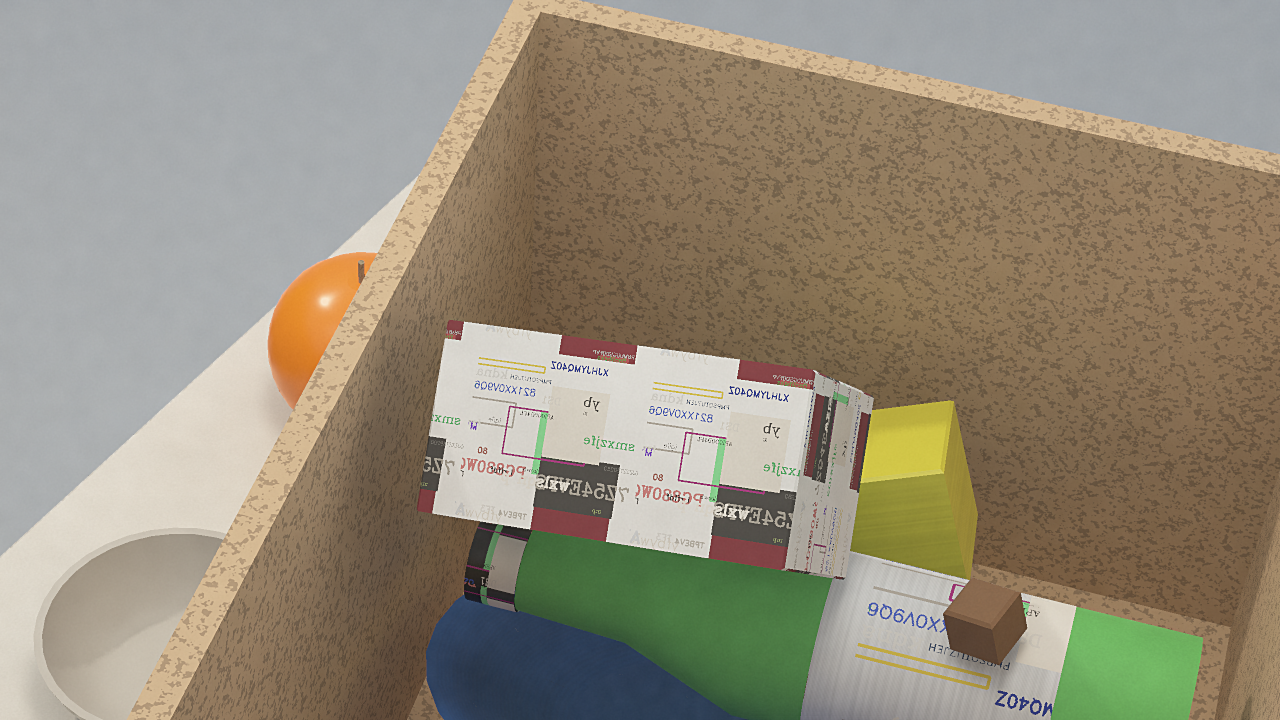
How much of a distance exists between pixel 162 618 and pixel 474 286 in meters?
0.188

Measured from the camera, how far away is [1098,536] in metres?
1.035

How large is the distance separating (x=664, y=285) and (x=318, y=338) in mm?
139

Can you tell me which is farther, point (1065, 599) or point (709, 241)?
point (1065, 599)

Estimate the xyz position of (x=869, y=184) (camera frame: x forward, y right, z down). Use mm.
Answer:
(952, 78, -60)

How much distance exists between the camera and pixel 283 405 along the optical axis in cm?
110.9

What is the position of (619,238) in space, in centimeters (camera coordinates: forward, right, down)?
(100.2, -0.7, -4.4)

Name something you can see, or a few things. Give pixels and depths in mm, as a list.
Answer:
- bottle [833, 635]: 859 mm

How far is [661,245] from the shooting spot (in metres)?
0.998

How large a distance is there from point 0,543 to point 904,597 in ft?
3.995

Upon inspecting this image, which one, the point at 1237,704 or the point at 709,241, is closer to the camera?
the point at 1237,704

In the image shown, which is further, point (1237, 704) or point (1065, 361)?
point (1065, 361)

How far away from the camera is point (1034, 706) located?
848 millimetres

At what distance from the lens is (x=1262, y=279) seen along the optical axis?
931 millimetres

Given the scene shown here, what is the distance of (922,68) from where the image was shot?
2393 millimetres

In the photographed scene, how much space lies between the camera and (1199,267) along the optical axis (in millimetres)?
935

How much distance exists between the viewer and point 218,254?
218.1 centimetres

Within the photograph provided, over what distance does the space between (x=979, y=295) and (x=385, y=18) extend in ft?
4.910
